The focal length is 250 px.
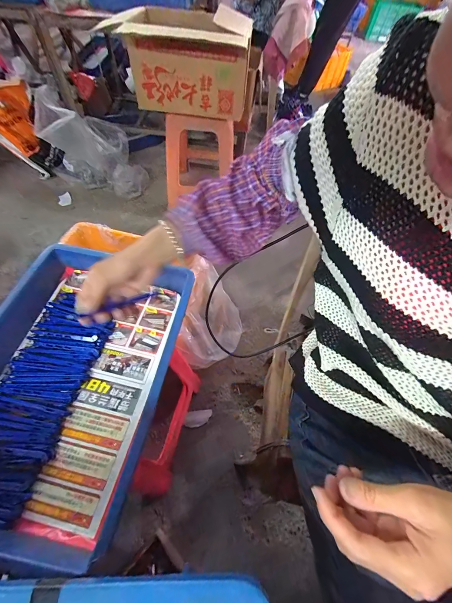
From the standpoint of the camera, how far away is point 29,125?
3.815 ft

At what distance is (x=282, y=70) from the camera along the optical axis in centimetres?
133.4

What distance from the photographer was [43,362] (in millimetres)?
425

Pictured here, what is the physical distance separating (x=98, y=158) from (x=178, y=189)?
417mm

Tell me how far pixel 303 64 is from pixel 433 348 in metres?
2.379

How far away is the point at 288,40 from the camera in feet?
4.068

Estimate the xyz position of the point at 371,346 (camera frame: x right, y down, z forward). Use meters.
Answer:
(0.159, 0.049, 0.277)

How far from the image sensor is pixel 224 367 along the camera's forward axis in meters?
0.919

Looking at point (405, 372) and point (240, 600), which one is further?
point (405, 372)

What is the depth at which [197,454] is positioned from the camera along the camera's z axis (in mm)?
791

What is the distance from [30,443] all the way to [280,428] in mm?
402

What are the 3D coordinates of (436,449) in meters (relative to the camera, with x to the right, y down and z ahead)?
(0.235, 0.165, 0.284)

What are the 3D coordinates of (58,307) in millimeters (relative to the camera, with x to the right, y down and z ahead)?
(-316, 11, 479)

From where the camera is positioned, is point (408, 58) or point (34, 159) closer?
point (408, 58)

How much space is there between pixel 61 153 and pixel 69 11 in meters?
0.520

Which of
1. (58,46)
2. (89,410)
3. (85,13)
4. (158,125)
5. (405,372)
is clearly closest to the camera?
(405,372)

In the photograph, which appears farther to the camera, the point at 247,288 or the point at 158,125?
the point at 158,125

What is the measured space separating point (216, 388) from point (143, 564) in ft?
1.513

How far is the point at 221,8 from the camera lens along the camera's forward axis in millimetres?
775

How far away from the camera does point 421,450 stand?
0.284m

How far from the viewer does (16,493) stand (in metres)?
0.339

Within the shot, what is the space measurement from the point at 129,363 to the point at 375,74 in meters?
0.471

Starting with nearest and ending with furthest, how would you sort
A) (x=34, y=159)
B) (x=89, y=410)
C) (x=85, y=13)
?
1. (x=89, y=410)
2. (x=85, y=13)
3. (x=34, y=159)
